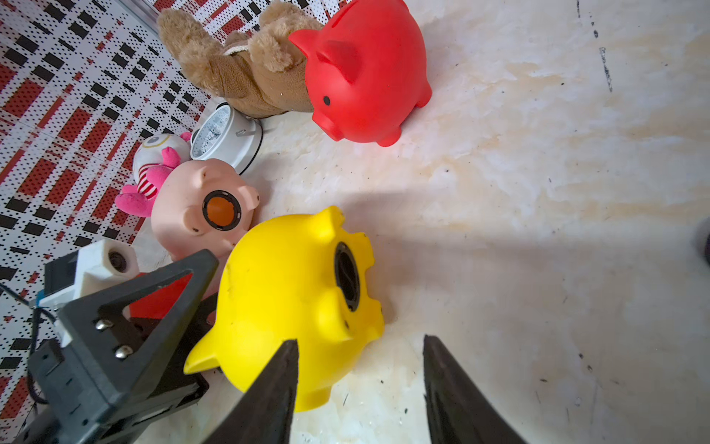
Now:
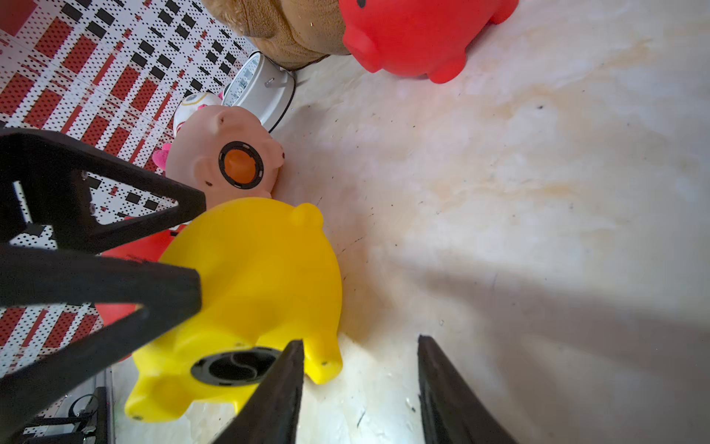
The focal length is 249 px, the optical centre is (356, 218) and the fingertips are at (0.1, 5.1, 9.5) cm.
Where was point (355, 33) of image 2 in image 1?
[322, 117]
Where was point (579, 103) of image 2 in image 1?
[467, 170]
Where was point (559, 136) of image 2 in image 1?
[458, 191]
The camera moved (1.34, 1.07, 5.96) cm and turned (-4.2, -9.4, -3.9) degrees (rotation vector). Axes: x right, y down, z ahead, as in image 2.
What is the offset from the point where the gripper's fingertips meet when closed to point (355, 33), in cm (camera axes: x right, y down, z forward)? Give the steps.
Same point in image 1: (322, 117)
Lens distortion: small
Without the rotation = (322, 117) rotated by (4.2, 9.4, 3.9) degrees = (370, 95)
Disparity in y = 95 − 33 = 62 px
Pixels from centre = 95 − 218 = -123 px
Depth = (focal length × move down − pixels from centre × move ahead) ÷ disparity = (249 × 1.07 − (-123) × 5.96) ÷ 62 = (266.43 − (-733.08)) ÷ 62 = 999.51 ÷ 62 = 16.1 cm
Right of the camera ≈ -0.1 cm
Down from the camera ≈ -11.2 cm
From the fingertips = (right, down, depth) − fingertips = (-0.1, -11.2, 16.1) − (0.1, 5.1, 9.5) = (-0.2, -16.3, 6.6) cm
Between the fingers? no
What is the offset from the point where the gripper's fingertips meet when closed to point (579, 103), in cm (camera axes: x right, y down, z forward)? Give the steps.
Same point in image 1: (467, 170)
Lens distortion: small
Without the rotation = (467, 170) rotated by (4.2, 9.4, 3.9) degrees = (527, 155)
Disparity in x = 527 − 579 = -52 px
Pixels from centre = 527 − 356 = 171 px
Depth = (focal length × move right − pixels from centre × move ahead) ÷ disparity = (249 × 1.34 − 171 × 5.96) ÷ (-52) = (333.66 − 1019.16) ÷ (-52) = -685.5 ÷ (-52) = 13.2 cm
Right of the camera ≈ 11.9 cm
Down from the camera ≈ -5.7 cm
From the fingertips = (right, down, depth) − fingertips = (11.9, -5.7, 13.2) − (0.1, 5.1, 9.5) = (11.8, -10.8, 3.7) cm
Between the fingers? no
